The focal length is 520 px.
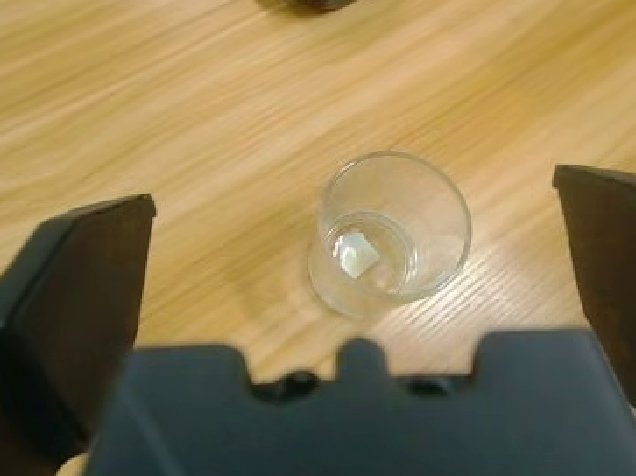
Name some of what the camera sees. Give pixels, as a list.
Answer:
- clear glass (389, 231)

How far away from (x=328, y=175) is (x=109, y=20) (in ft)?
0.559

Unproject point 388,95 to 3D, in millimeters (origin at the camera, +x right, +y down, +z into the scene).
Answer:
(47, -96, 347)

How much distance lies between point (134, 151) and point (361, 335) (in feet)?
0.568

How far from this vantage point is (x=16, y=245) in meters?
0.292

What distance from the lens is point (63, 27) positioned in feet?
1.085

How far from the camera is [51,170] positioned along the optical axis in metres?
0.306

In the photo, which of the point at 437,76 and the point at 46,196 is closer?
the point at 46,196

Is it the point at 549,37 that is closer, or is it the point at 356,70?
the point at 356,70

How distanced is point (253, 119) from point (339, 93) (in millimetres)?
60

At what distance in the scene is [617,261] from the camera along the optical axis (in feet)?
0.307

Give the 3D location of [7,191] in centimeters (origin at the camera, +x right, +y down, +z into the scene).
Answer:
(-17.3, -2.6, 30.0)

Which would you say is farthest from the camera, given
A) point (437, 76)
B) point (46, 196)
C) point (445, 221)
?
point (437, 76)

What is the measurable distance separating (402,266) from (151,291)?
0.480 ft

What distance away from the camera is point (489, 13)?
1.233 feet

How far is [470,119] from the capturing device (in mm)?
350

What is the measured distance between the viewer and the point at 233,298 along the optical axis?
0.299 metres

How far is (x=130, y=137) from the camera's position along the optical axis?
0.317 metres
